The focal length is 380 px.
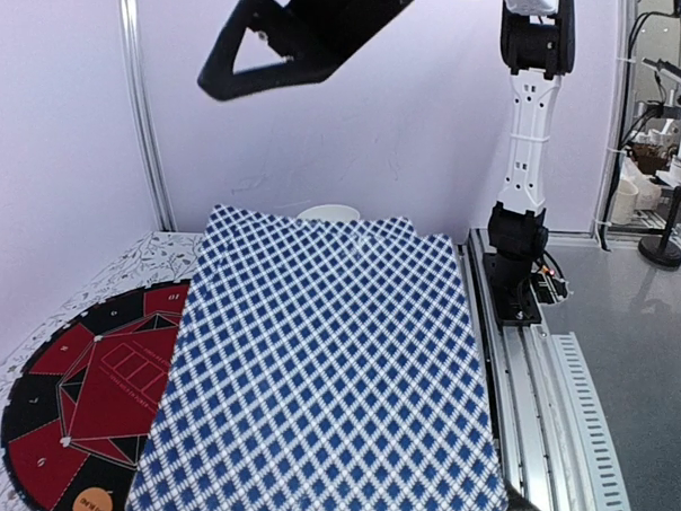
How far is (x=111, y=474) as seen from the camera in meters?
0.32

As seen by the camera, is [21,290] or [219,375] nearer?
[219,375]

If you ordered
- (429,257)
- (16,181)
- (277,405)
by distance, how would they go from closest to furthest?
1. (277,405)
2. (429,257)
3. (16,181)

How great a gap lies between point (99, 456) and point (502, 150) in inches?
32.20

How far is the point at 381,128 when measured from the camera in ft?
2.37

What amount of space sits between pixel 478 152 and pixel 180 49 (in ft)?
2.19

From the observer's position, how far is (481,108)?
664mm

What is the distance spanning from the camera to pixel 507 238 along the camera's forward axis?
0.51 m

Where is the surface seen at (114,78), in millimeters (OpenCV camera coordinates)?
(-499, -387, 685)

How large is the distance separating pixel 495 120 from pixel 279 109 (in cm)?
43.3

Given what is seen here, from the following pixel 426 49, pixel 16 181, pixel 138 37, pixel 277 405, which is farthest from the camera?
pixel 138 37

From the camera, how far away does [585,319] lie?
1.639 ft

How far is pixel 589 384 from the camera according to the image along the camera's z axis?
0.40 meters

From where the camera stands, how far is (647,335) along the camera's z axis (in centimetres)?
44.6

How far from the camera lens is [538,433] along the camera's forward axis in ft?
1.14

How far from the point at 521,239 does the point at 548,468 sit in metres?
0.30

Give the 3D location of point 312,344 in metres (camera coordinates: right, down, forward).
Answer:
(-0.006, 0.018, 0.077)

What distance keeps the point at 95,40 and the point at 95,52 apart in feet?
0.09

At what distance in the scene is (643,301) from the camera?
0.51m

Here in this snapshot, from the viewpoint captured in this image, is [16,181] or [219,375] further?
[16,181]

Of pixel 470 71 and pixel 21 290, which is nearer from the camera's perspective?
pixel 21 290

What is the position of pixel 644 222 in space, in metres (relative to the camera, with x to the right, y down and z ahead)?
(0.767, -0.077, 0.760)

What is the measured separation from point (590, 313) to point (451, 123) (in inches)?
16.81
